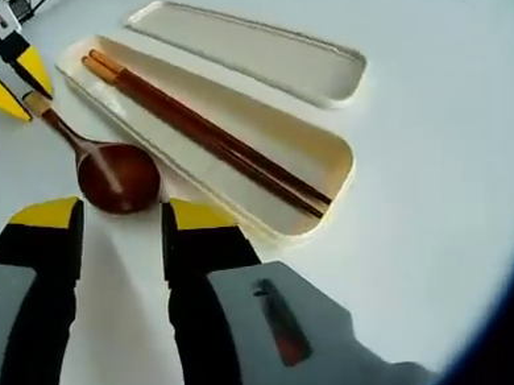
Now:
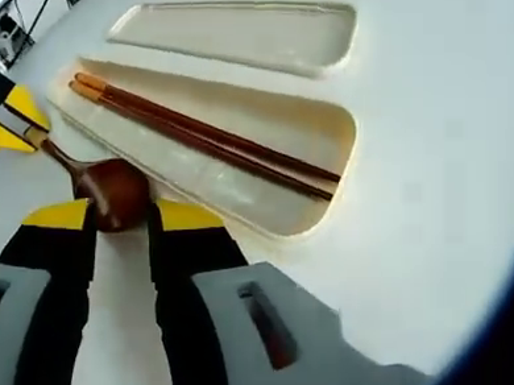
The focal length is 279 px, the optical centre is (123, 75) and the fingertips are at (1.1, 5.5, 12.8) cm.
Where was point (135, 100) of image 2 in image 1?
[150, 90]
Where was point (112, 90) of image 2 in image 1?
[128, 74]
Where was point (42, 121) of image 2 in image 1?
[49, 89]
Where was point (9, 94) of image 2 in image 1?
[22, 55]
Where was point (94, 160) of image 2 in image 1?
[102, 140]
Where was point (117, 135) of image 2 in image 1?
[127, 116]
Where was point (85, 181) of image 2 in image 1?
[94, 159]
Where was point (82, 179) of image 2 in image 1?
[89, 157]
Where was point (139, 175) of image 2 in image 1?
[150, 164]
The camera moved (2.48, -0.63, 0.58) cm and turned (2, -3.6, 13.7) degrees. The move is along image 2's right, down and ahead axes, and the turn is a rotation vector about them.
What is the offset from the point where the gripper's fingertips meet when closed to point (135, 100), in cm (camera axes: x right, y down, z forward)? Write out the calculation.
Same point in image 1: (150, 90)
Lens distortion: small
Without the rotation = (150, 90) rotated by (-2, 3.6, -13.7) degrees = (172, 91)
Shift in x = 172 - 135 = 37 px
Pixels from centre = 172 - 123 = 49 px
Depth = (focal length * move right - pixels from centre * move ahead) / shift = (279 * 2.48 - 49 * 0.58) / 37 = (691.92 - 28.42) / 37 = 663.5 / 37 = 17.9 cm
Right of the camera = (x - centre x) * depth / focal length = (135 - 123) * 17.9 / 279 = 0.8 cm
Down from the camera = (y - centre y) * depth / focal length = (100 - 75) * 17.9 / 279 = 1.6 cm
Offset = (right, down, depth) - fingertips = (0.8, 1.6, 17.9) - (1.1, 5.5, 12.8) = (-0.3, -3.9, 5.1) cm
Would the fingertips close on that exact spot? no
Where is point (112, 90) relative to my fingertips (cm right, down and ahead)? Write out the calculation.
Same point in image 1: (128, 74)
Lens distortion: small
Without the rotation = (128, 74) rotated by (-2, 3.6, -13.7) degrees = (146, 80)
Shift in x = 146 - 112 = 34 px
Pixels from centre = 146 - 123 = 23 px
Depth = (focal length * move right - pixels from centre * move ahead) / shift = (279 * 2.48 - 23 * 0.58) / 34 = (691.92 - 13.34) / 34 = 678.58 / 34 = 20.0 cm
Right of the camera = (x - centre x) * depth / focal length = (112 - 123) * 20.0 / 279 = -0.8 cm
Down from the camera = (y - centre y) * depth / focal length = (90 - 75) * 20.0 / 279 = 1.1 cm
Offset = (right, down, depth) - fingertips = (-0.8, 1.1, 20.0) - (1.1, 5.5, 12.8) = (-1.9, -4.4, 7.2) cm
Would the fingertips close on that exact spot? no
